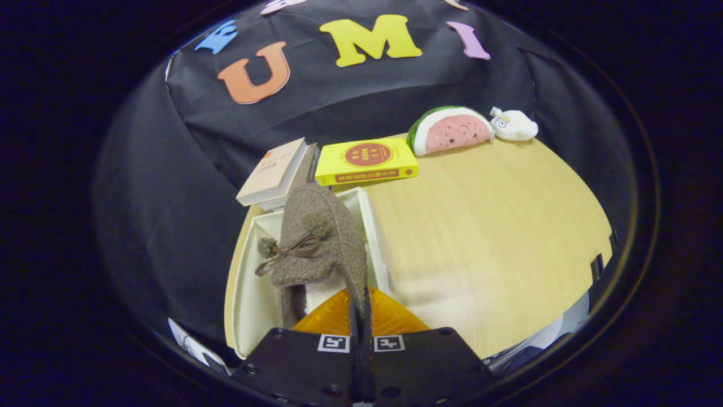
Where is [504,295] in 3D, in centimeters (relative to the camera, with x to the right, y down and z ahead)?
(22.2, 16.5, 19.2)

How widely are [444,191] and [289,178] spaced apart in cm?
38.7

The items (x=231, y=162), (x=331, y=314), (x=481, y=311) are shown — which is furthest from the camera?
(x=231, y=162)

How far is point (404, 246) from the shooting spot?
1.074 feet

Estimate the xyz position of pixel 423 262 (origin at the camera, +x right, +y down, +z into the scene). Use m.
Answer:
(0.099, 0.111, 0.293)

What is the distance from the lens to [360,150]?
0.503 m

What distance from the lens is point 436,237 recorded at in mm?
322

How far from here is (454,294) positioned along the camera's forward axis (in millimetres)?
230

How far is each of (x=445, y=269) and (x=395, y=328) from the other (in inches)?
8.97

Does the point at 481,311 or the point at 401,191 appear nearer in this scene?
the point at 481,311

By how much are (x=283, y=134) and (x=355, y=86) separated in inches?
14.97

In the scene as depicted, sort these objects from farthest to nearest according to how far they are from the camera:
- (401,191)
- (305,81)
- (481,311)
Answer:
(305,81) → (401,191) → (481,311)

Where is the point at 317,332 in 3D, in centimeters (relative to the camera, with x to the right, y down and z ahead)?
(-2.7, 7.9, 7.3)

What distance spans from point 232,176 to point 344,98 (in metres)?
0.710

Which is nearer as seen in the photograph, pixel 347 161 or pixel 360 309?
pixel 360 309

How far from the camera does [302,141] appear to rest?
54.9 cm

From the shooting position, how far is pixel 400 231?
1.166ft

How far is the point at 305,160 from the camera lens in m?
0.508

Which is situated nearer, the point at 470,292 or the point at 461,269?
the point at 470,292

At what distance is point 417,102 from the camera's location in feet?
2.088

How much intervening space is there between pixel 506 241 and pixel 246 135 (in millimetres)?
995

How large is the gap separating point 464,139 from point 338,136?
508 mm

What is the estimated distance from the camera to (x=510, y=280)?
0.206m
